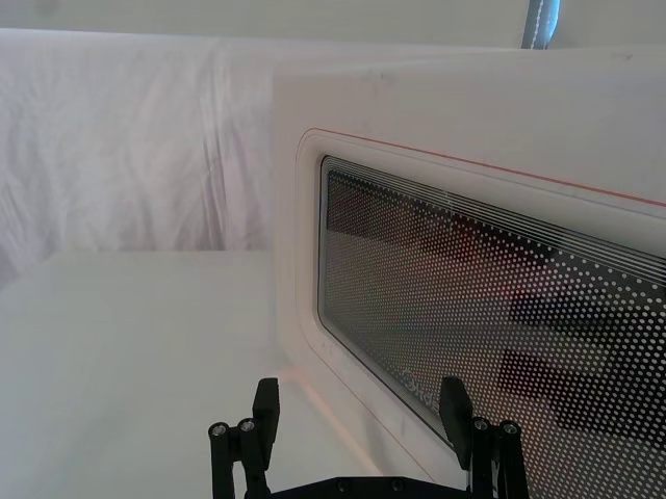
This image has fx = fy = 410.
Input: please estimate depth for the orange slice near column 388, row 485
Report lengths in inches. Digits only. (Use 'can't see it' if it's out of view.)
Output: can't see it
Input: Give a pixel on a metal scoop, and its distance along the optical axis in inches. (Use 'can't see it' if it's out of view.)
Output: can't see it
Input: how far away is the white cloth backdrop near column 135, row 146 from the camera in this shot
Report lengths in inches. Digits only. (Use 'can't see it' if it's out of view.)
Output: 24.7
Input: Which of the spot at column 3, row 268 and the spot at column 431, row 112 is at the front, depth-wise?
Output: spot at column 431, row 112
